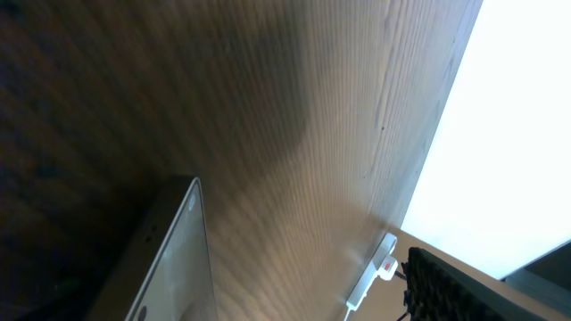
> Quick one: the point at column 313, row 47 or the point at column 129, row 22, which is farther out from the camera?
point at column 313, row 47
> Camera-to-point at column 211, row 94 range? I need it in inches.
3
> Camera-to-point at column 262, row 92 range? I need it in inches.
4
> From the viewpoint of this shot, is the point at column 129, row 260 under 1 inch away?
No.
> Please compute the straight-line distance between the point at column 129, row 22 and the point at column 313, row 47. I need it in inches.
3
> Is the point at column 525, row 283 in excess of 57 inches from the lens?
No.
